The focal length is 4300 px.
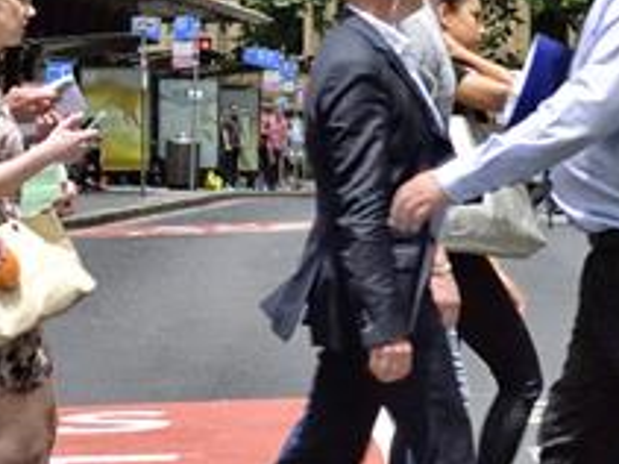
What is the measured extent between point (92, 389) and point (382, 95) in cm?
1186

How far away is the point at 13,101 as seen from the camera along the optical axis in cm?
1167

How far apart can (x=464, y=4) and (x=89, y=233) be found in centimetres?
3805

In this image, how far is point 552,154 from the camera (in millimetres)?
8869

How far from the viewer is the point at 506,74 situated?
12.1m

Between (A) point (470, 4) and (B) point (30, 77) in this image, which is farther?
(B) point (30, 77)

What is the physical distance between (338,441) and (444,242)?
1.65 m

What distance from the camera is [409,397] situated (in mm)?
9723

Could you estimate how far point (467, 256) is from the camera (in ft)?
38.1

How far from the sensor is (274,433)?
18.2 metres

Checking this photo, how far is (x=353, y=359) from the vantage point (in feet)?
32.2

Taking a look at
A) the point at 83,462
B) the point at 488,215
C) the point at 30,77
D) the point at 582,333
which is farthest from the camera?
the point at 30,77

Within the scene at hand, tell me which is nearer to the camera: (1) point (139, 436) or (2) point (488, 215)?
(2) point (488, 215)

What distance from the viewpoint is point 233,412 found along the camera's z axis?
19.4m

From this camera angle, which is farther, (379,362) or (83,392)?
(83,392)

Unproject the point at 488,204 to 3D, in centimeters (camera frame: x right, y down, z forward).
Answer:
(48, -7, 1145)

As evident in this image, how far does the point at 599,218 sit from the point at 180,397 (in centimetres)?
1155

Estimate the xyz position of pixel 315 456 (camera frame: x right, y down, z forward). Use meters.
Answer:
(0.01, 0.51, 9.86)

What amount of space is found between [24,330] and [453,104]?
1.85 m

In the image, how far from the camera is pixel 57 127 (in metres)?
11.3

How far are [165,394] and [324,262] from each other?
36.4 ft

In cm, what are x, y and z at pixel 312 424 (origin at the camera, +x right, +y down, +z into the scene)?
(1, 44, 988)

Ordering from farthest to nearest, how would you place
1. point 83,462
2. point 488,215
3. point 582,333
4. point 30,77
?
point 30,77
point 83,462
point 488,215
point 582,333
